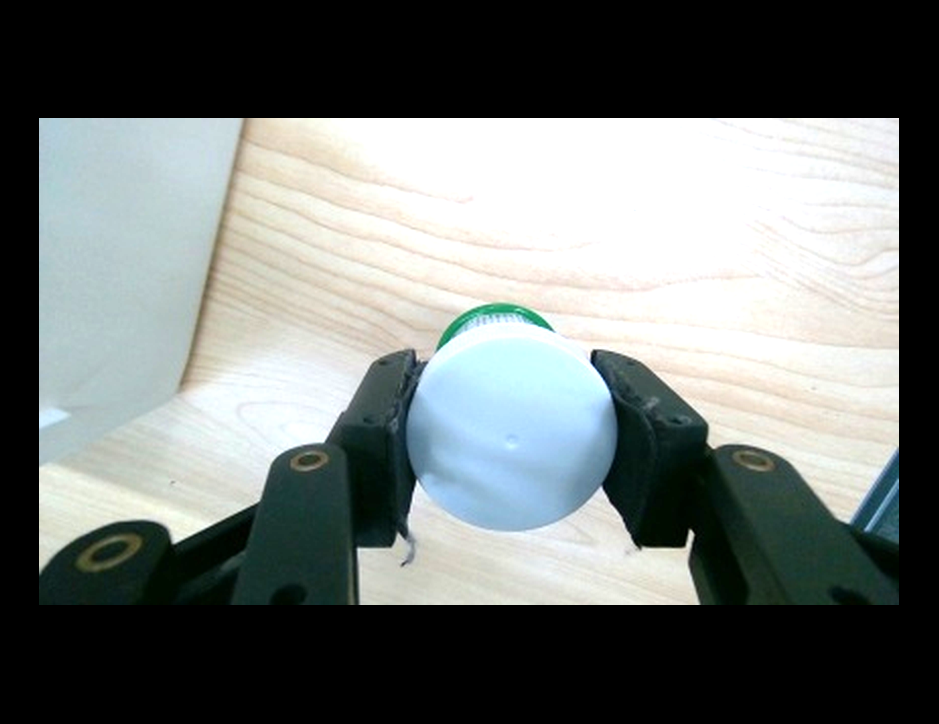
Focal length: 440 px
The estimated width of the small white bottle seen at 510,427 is 42 mm.
